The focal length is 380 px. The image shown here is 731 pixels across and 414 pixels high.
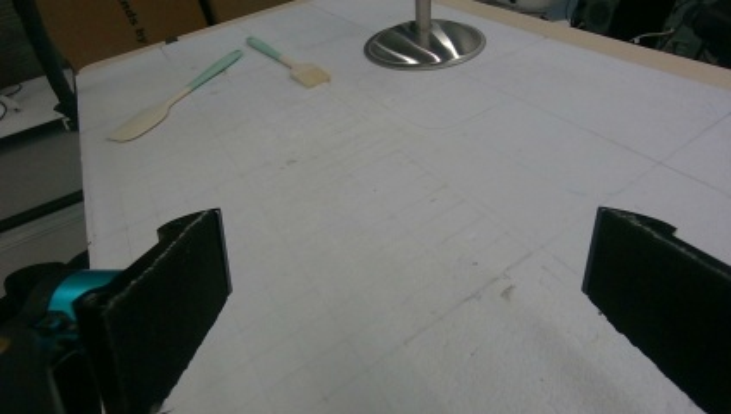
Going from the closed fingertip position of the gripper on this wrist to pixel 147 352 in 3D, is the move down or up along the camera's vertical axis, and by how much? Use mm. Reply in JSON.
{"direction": "down", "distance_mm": 17}

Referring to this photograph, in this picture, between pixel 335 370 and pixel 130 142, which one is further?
pixel 130 142

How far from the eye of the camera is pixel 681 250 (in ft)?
0.208

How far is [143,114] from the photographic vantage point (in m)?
0.412

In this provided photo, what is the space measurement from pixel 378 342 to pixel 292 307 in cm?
5.4

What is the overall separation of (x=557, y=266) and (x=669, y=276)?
0.159 meters

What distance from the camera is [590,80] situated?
35.5 centimetres

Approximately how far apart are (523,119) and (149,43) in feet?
5.947

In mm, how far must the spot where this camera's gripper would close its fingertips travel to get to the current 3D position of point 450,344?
105

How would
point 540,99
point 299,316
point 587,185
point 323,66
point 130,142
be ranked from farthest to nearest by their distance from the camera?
point 323,66 > point 130,142 > point 540,99 > point 587,185 > point 299,316

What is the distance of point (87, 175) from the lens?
342mm

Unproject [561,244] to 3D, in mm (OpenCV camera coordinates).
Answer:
(117, 23, 225)

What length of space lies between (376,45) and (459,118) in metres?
0.188

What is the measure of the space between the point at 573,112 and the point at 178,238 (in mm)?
339

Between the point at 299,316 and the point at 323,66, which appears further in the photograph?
the point at 323,66

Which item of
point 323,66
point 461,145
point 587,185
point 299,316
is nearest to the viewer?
point 299,316

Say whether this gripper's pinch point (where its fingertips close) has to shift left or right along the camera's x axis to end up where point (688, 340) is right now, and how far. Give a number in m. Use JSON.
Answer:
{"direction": "right", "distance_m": 0.046}

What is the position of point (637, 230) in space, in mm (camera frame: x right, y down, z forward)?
(52, 5, 72)

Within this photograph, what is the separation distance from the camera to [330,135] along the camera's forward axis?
339 millimetres

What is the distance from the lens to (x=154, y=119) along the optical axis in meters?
0.399

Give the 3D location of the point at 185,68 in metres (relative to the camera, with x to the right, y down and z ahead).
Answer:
(-0.241, -0.184, 0.498)

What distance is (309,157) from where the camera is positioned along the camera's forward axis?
318 mm

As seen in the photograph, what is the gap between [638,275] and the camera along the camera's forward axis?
0.072 metres

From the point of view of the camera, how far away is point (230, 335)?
0.207 meters

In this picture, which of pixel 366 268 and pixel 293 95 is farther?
pixel 293 95

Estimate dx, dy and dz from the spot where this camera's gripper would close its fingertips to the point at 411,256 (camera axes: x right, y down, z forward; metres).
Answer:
(0.019, 0.024, 0.120)

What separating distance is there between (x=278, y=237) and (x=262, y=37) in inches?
16.04
